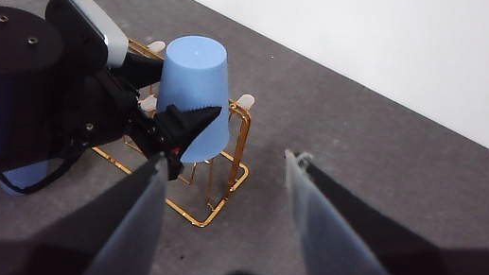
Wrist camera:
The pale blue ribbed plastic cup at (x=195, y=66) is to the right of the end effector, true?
no

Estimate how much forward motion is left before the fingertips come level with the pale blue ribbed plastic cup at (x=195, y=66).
0.22 m

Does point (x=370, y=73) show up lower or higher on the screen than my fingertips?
higher

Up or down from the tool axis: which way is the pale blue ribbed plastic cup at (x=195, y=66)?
down

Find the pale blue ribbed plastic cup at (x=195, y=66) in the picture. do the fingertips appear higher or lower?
lower

